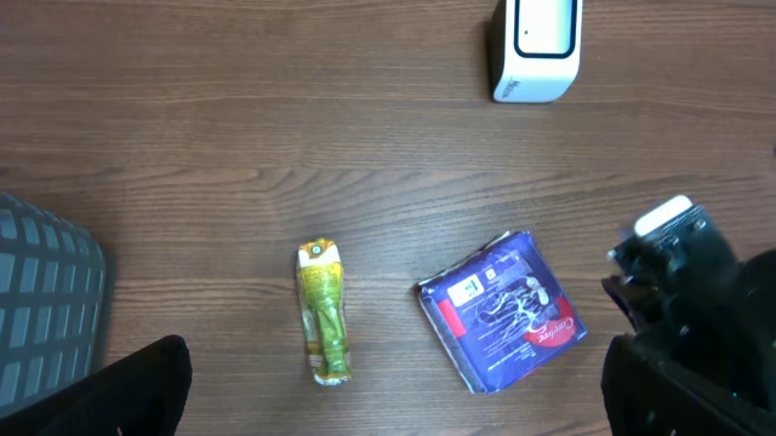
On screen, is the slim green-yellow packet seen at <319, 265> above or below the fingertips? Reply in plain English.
In the photo, the slim green-yellow packet seen at <319, 265> is above the fingertips.
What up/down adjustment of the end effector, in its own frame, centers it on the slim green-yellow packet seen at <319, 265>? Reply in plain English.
Move the gripper 13.4 centimetres down.
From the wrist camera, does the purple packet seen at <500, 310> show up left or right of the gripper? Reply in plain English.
I'd say right.
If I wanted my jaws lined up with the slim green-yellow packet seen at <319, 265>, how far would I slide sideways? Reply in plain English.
Just about 6.8 centimetres left.
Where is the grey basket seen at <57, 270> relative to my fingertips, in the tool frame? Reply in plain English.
The gripper should go 26.7 centimetres left, 10.3 centimetres down and 19.1 centimetres forward.
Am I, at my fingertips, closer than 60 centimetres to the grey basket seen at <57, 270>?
yes
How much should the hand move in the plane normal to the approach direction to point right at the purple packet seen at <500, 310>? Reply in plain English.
Go 10.7 centimetres right and 17.7 centimetres down.
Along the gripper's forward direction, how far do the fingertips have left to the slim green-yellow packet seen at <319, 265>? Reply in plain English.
About 24.9 centimetres.
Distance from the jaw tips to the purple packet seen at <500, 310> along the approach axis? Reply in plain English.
Roughly 23.5 centimetres.
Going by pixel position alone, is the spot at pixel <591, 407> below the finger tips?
Yes.
